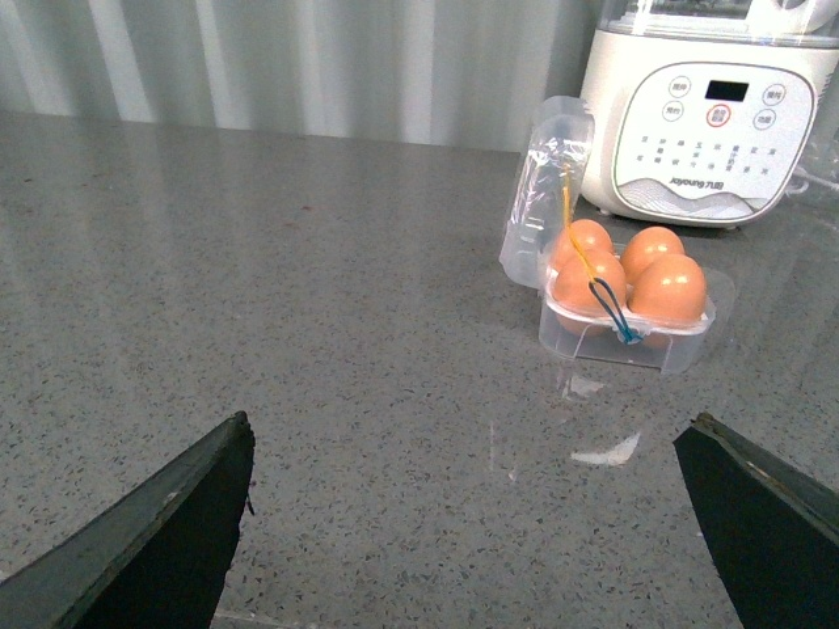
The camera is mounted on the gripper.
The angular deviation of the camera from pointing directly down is 58°.
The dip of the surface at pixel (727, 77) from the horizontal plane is 89°.
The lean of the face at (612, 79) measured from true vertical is 4°.
